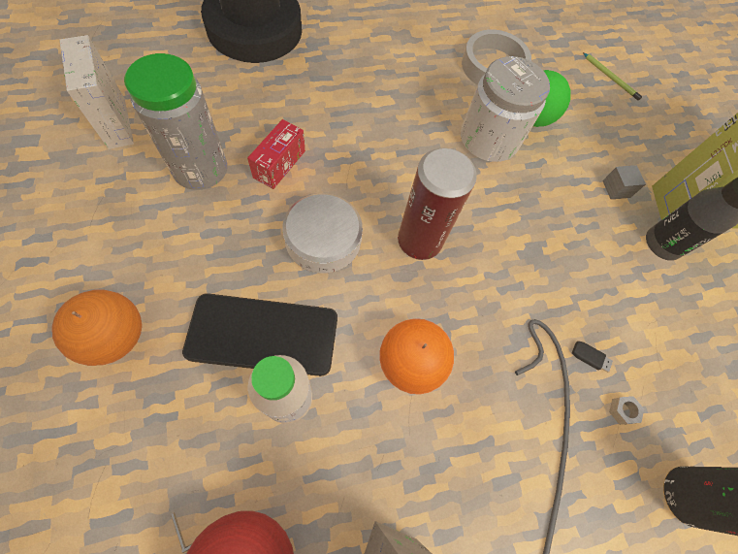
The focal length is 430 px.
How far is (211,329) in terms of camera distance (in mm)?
428

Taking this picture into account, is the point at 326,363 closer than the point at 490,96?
Yes

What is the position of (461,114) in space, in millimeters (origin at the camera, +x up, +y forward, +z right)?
(220, 578, 125)

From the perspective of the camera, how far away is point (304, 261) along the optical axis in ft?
1.466

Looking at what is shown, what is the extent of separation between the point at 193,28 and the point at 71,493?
58.0 centimetres

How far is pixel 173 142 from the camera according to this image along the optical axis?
419mm

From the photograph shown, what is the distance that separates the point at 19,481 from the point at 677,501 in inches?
23.05

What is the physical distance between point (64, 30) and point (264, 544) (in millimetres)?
676

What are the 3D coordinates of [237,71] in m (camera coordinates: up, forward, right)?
(0.276, 0.576, -0.177)

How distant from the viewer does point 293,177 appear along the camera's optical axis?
20.36 inches

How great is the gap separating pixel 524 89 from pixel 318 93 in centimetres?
26.3

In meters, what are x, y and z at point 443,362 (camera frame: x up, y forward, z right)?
(-0.076, 0.381, 0.067)

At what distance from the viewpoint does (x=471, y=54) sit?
591mm

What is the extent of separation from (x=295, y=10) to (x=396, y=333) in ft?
1.544

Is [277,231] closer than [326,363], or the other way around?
[326,363]

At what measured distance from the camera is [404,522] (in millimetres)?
382

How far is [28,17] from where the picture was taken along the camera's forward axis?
583mm

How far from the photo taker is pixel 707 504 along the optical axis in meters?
0.356

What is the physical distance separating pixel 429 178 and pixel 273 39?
34.4cm

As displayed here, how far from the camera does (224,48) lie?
0.568 metres
